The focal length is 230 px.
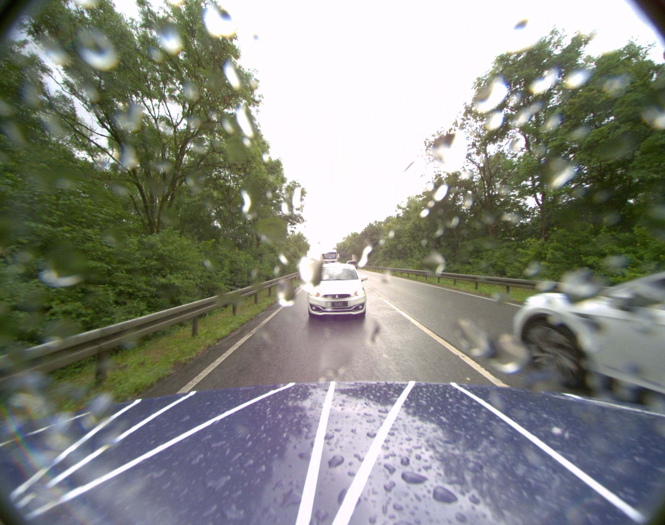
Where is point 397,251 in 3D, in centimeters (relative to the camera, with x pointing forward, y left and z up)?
(3495, -946, 200)

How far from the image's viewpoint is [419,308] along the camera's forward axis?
807cm

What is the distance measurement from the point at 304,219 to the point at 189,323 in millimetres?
17251

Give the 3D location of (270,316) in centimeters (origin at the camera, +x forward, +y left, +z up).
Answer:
(737, 199, -163)

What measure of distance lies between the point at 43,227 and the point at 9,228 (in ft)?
2.64

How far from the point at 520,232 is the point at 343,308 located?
2270cm

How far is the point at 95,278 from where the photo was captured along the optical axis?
4.77m

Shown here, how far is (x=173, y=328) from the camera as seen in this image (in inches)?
163

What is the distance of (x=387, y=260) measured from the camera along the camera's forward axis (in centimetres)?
3951

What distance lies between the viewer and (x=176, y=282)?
6.34 m

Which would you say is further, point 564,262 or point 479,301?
point 564,262

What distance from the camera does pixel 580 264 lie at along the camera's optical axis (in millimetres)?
9433

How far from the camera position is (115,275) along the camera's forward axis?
526 cm

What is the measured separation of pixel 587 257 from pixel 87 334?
1531 cm

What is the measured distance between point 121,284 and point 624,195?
1768 centimetres

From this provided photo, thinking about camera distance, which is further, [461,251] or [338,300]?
[461,251]

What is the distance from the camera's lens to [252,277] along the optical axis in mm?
13292

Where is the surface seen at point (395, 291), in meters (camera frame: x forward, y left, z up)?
(12.69, -3.36, -1.43)

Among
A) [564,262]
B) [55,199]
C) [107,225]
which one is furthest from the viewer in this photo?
[564,262]

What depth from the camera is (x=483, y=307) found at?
8.02m

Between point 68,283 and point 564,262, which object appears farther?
point 564,262

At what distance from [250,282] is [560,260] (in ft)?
46.2

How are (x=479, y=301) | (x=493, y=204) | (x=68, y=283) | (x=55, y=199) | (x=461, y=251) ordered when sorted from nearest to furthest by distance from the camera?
1. (x=68, y=283)
2. (x=55, y=199)
3. (x=479, y=301)
4. (x=461, y=251)
5. (x=493, y=204)
